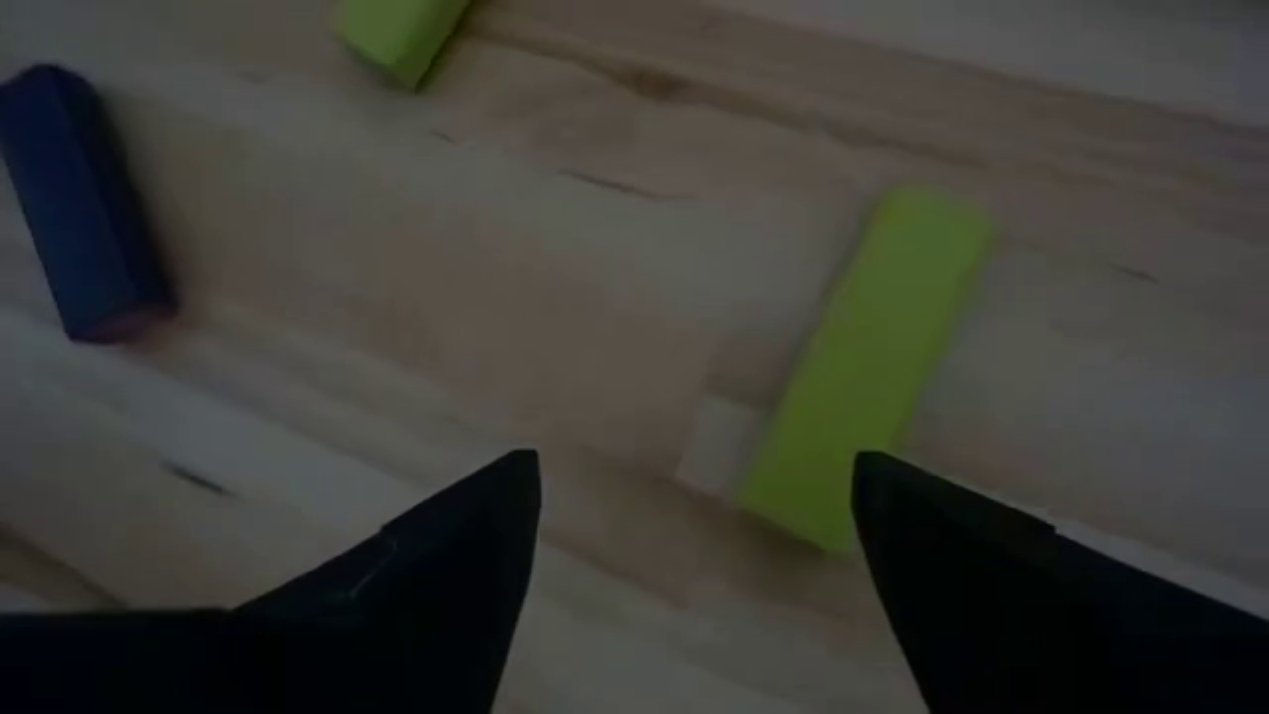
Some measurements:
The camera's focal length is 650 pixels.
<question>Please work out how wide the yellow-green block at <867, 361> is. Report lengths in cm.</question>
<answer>2.4 centimetres</answer>
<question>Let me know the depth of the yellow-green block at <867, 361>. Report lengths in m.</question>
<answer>0.131 metres</answer>
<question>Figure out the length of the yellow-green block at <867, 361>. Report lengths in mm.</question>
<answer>76 millimetres</answer>
